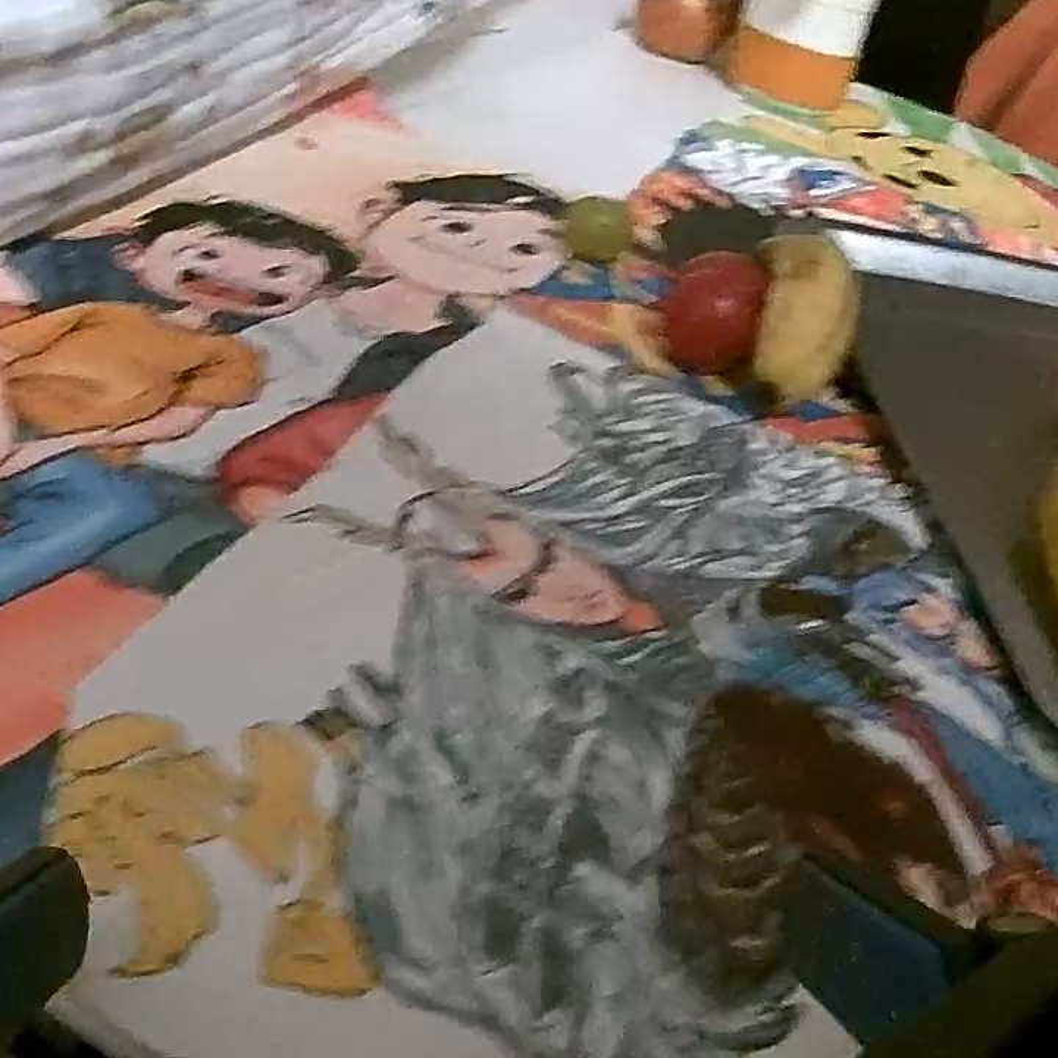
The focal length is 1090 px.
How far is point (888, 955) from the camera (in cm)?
10.3
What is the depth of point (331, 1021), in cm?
15.3
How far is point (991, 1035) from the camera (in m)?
0.072
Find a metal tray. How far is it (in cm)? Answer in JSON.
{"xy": [954, 343], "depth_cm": 38.8}
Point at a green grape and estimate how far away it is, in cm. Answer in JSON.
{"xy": [597, 225], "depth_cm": 37.7}
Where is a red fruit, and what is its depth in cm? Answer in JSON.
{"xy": [714, 309], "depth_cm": 32.0}
